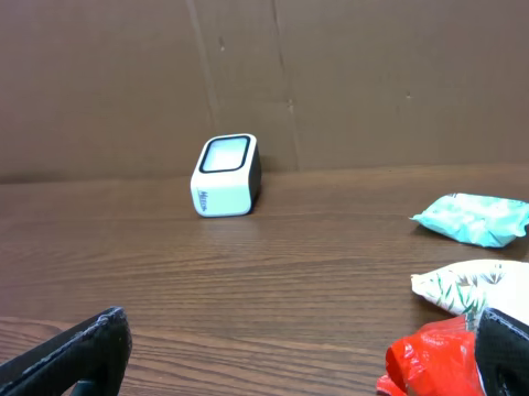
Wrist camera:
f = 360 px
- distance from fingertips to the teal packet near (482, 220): 0.36 meters.
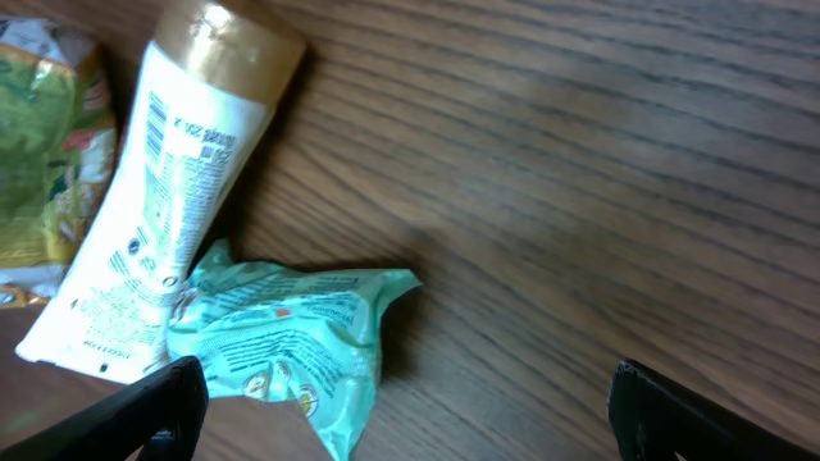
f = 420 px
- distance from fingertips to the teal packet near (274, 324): 0.09 meters.
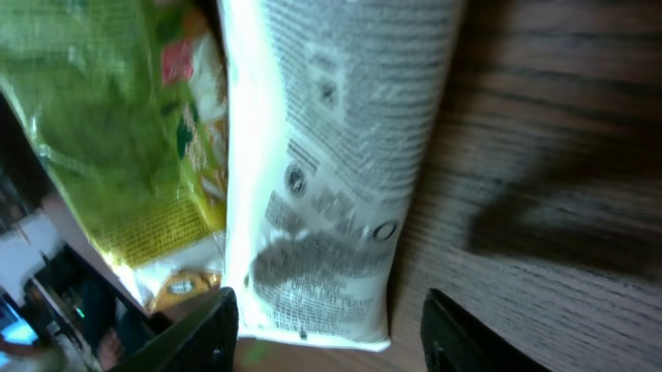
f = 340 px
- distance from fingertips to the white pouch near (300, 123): 0.05 meters.
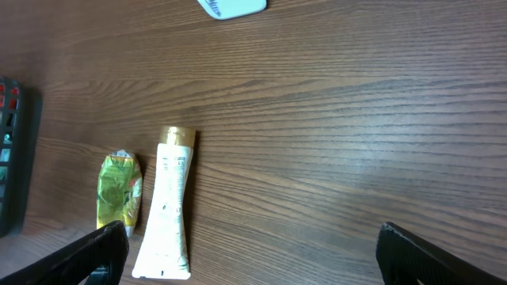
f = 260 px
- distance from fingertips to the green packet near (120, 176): 0.34 meters.
